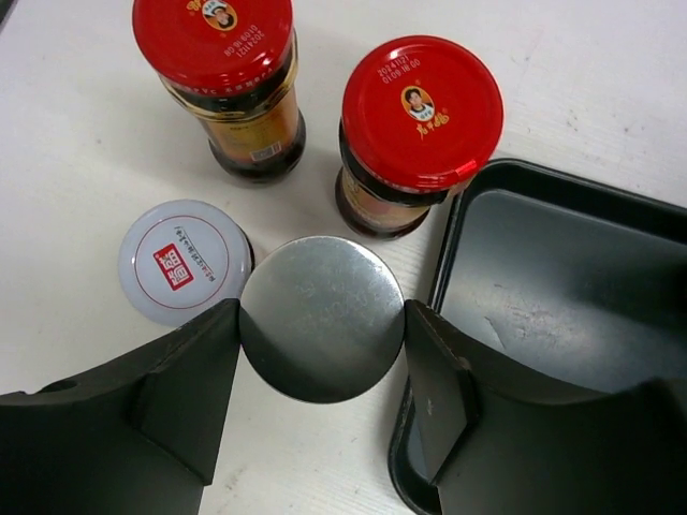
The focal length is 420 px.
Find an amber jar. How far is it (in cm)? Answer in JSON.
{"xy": [421, 126], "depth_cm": 16.7}
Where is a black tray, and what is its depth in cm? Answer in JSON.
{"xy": [561, 270], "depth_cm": 29.8}
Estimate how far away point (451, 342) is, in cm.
10.1
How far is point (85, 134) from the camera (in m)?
0.300
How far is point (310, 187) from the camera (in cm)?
30.0
